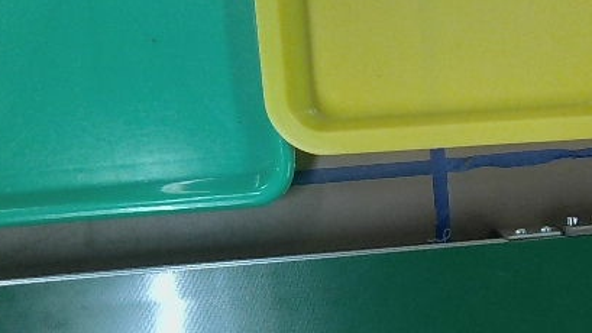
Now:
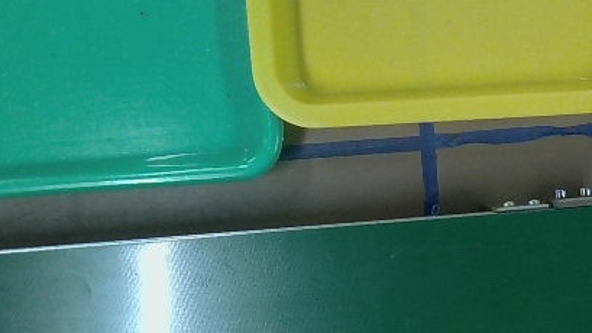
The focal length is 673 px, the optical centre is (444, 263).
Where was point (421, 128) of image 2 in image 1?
[433, 153]
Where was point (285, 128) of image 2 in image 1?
[297, 154]
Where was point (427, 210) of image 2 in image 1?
[439, 234]
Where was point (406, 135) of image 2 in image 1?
[416, 159]
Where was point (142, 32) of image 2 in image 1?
[154, 59]
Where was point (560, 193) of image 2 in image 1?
[572, 220]
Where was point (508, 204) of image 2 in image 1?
[520, 232]
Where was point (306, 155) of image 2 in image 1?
[318, 180]
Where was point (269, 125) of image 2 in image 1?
[281, 151]
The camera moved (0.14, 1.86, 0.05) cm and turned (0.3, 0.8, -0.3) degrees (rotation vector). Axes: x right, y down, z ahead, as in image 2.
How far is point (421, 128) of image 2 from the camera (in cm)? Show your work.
In image 1: (433, 153)
Lens distortion: small
Without the rotation = (433, 153) rotated by (-0.3, -0.8, 0.3) degrees = (424, 156)
Disparity in y = 156 - 128 = 28 px
Pixels from centre = 156 - 263 = -107 px
Depth = (focal length · move down - pixels from centre · move ahead) / disparity = (673 · 1.86 - (-107) · 0.05) / 28 = (1251.78 - (-5.35)) / 28 = 1257.13 / 28 = 44.9 cm
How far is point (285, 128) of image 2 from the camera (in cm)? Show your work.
In image 1: (297, 154)
Lens distortion: small
Without the rotation = (297, 154) rotated by (-0.3, -0.8, 0.3) degrees = (288, 156)
Disparity in y = 156 - 128 = 28 px
Pixels from centre = 156 - 263 = -107 px
Depth = (focal length · move down - pixels from centre · move ahead) / disparity = (673 · 1.86 - (-107) · 0.05) / 28 = (1251.78 - (-5.35)) / 28 = 1257.13 / 28 = 44.9 cm
